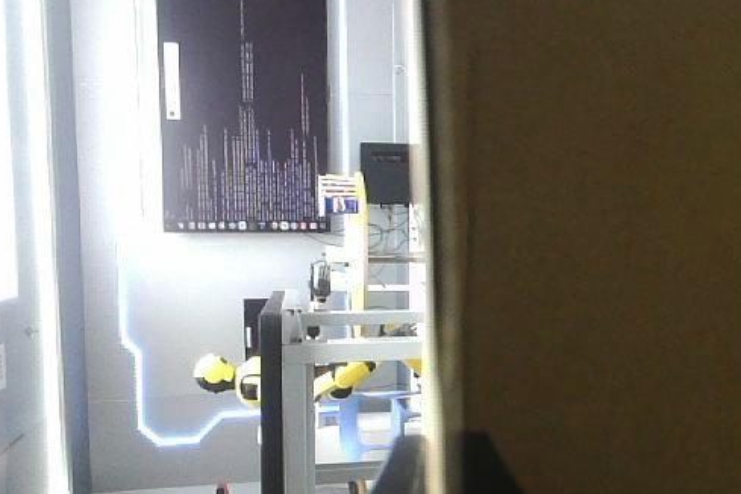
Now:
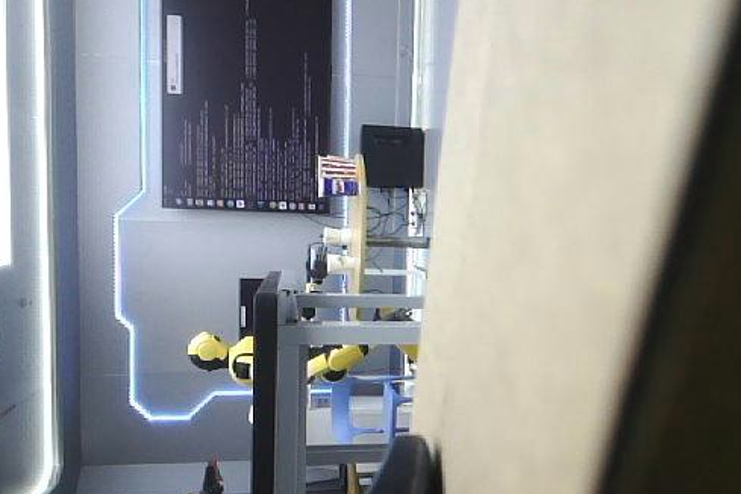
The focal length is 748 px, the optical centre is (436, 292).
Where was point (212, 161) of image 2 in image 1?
[213, 184]
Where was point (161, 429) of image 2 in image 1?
[170, 453]
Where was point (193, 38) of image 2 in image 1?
[190, 64]
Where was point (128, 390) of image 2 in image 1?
[135, 415]
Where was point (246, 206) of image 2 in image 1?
[247, 228]
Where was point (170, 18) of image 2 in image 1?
[166, 45]
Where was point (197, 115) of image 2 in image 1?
[196, 140]
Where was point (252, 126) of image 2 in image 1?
[251, 148]
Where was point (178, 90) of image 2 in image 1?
[176, 115]
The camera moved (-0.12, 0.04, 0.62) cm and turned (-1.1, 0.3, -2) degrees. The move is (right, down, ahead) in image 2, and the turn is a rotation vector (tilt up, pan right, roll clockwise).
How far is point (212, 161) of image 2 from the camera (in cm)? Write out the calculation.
Match in image 1: (213, 184)
Lens distortion: small
Corrected for the turn = (213, 184) rotated by (1.1, -0.3, 2) degrees = (212, 161)
Disparity in x = 212 - 212 = 0 px, too small to triangulate
Depth by eye ≈ 492.2 cm
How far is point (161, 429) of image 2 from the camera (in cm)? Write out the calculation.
Match in image 1: (170, 453)
Lens distortion: small
Corrected for the turn = (170, 453) rotated by (1.1, -0.3, 2) degrees = (161, 429)
Disparity in x = 161 - 161 = 0 px, too small to triangulate
Depth by eye ≈ 513.2 cm
